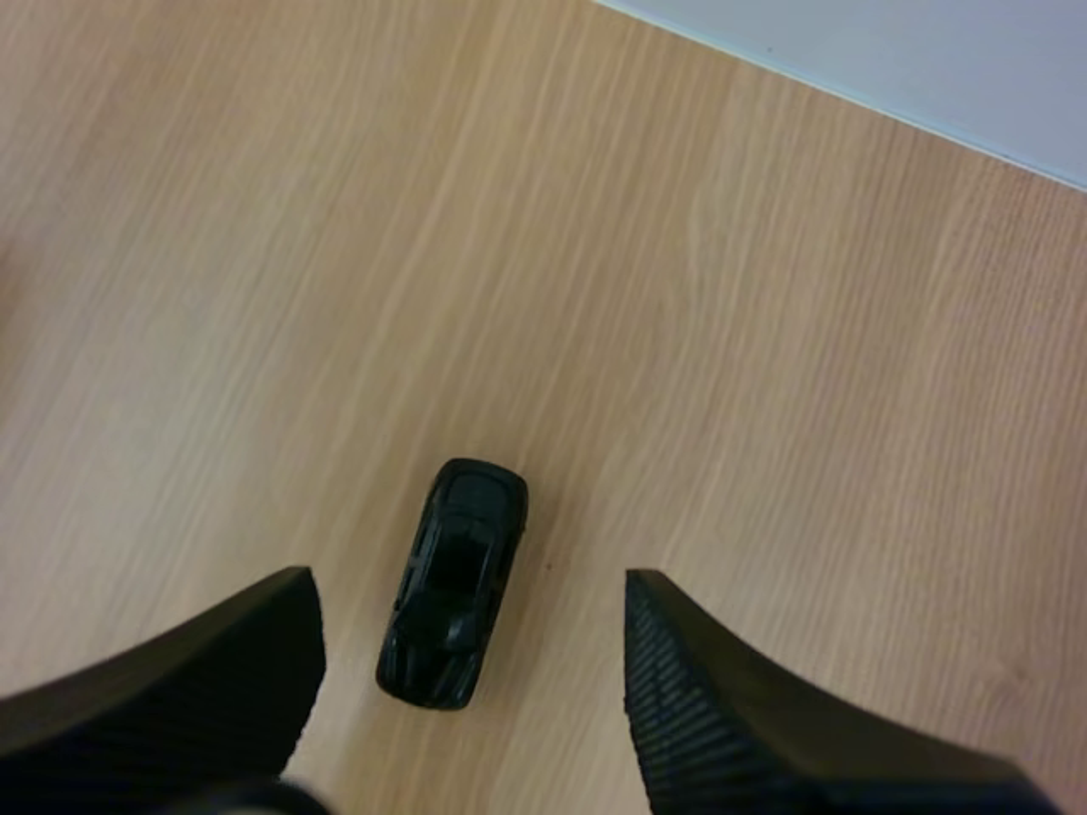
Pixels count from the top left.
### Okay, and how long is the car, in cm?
Approximately 7 cm.

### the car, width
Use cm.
Approximately 3 cm.

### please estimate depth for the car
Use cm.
Approximately 18 cm.

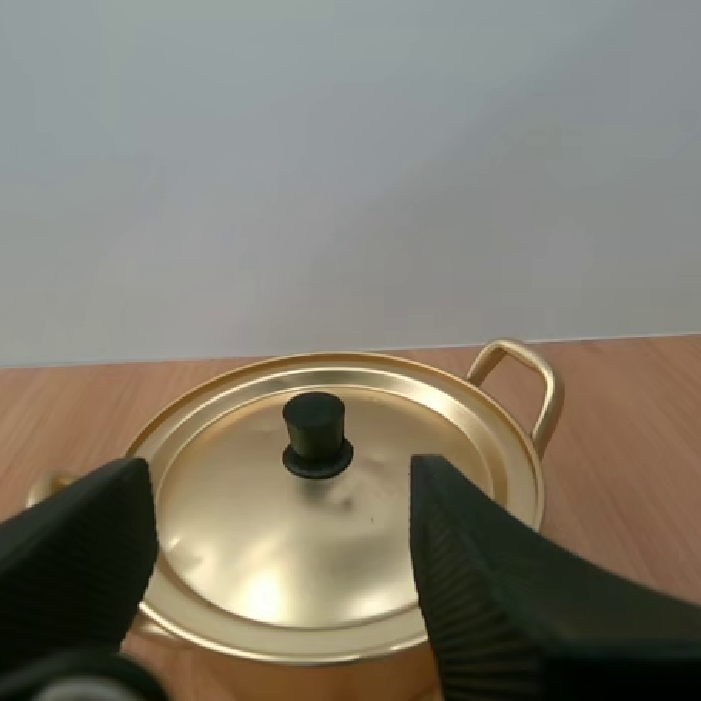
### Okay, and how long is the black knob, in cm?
Approximately 3 cm.

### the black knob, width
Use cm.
Approximately 2 cm.

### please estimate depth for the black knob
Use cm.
Approximately 22 cm.

